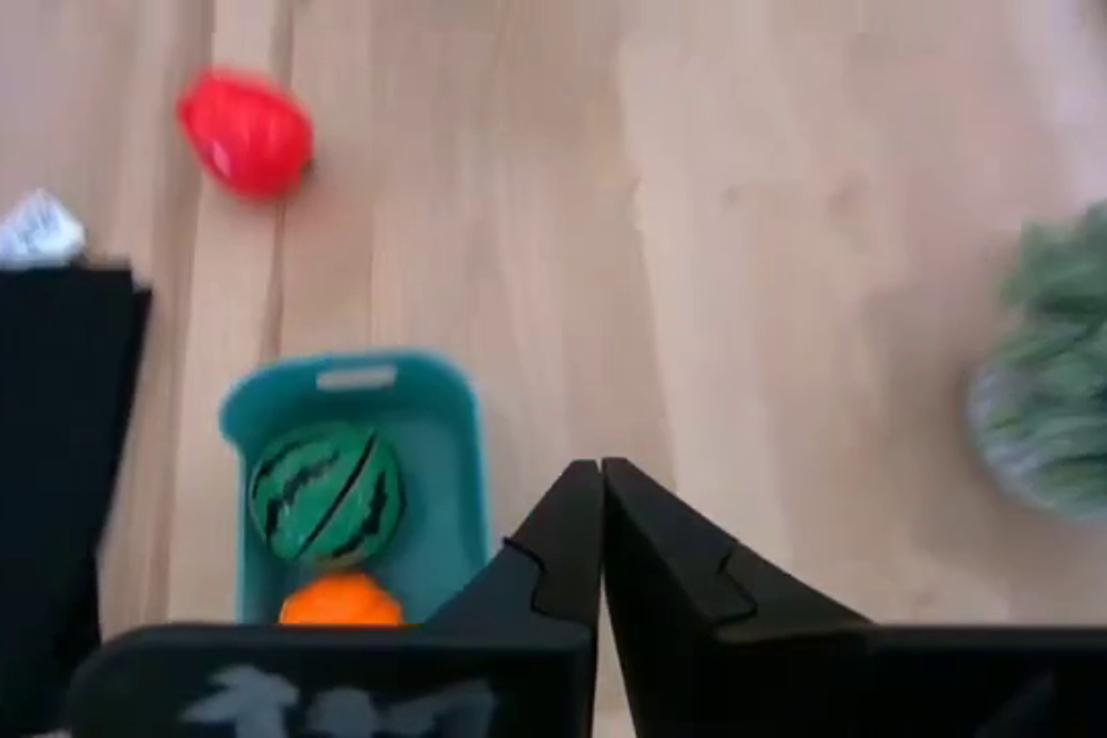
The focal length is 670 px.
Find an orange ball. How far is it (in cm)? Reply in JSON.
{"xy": [345, 597], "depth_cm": 25.0}
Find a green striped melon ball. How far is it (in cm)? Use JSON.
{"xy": [326, 499], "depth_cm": 24.8}
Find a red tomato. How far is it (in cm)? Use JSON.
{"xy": [249, 130], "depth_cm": 31.1}
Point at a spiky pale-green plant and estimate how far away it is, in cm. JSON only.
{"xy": [1087, 406], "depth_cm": 21.8}
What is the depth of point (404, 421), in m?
0.309
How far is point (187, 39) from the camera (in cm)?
37.9
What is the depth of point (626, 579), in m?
0.083
